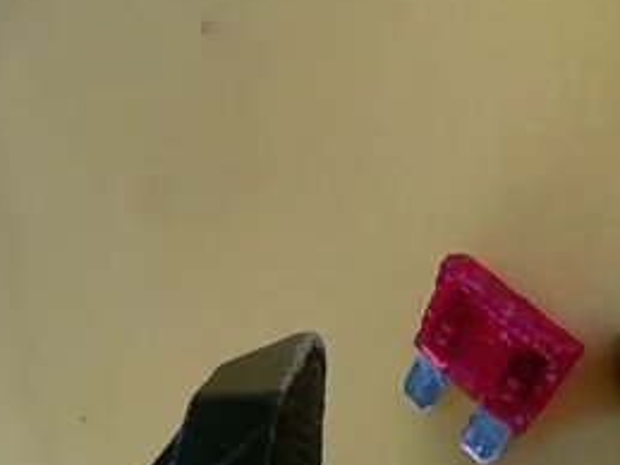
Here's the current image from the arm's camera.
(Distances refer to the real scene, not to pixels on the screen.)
Compute the norm of the vector from point (384, 238) to point (592, 111). Round it. around 3 centimetres
At which pixel can you see a red fuse, and how far away, in centimetres? (489, 348), 10 centimetres
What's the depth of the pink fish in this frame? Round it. no pink fish in view
Which is the more faraway one, point (290, 255) or point (68, 375)? point (68, 375)
